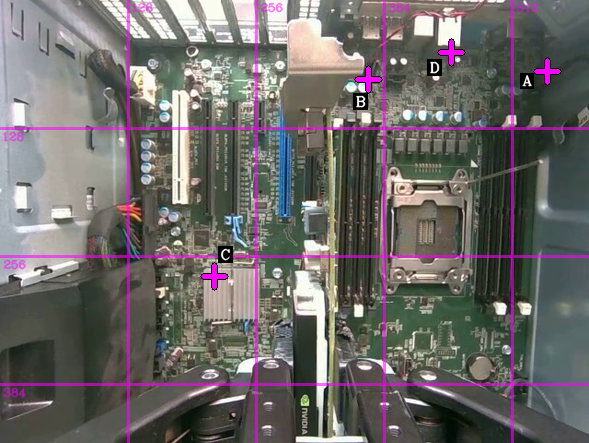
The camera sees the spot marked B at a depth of 288 mm.
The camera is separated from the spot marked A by 283 mm.
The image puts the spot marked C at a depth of 291 mm.
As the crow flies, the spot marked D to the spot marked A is 78 mm.
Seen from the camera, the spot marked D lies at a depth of 282 mm.
